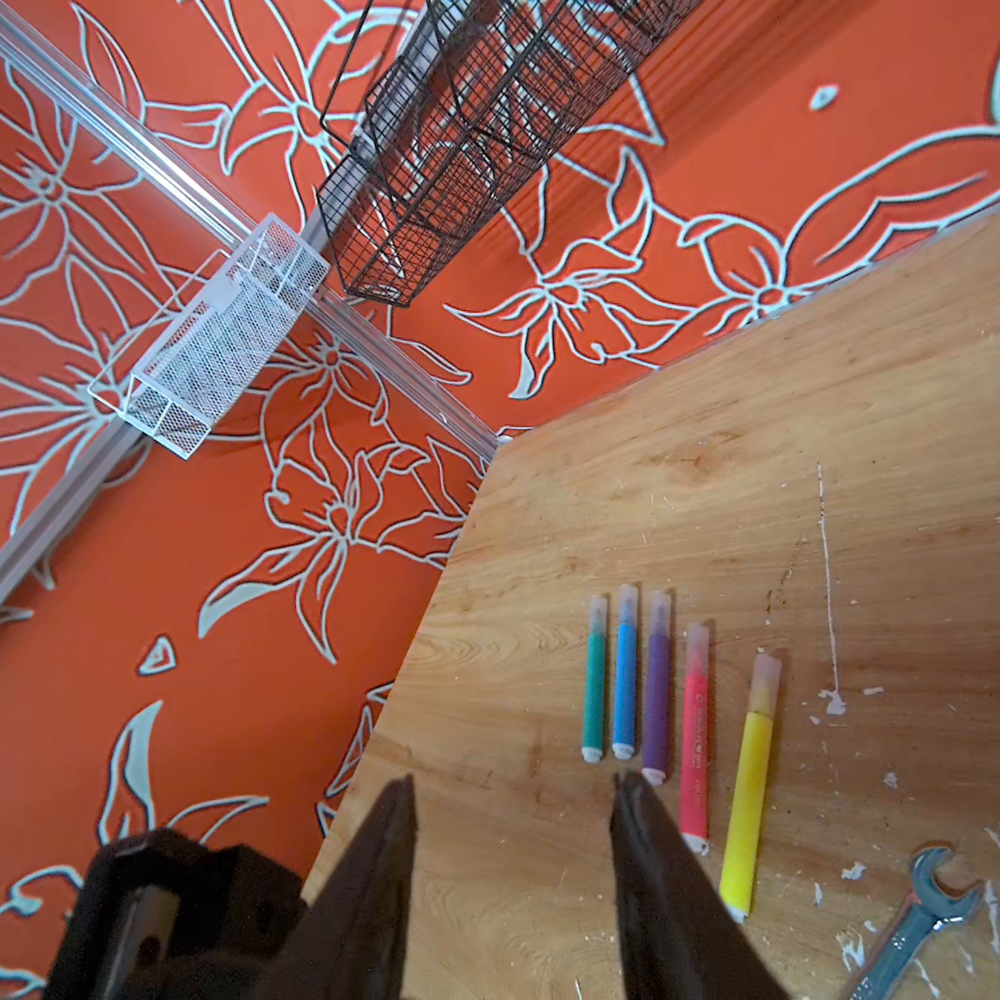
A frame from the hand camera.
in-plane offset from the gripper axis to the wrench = 179mm to the right, then 171mm down.
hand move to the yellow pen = 119mm to the right, then 220mm down, then 111mm forward.
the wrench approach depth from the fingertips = 74mm.
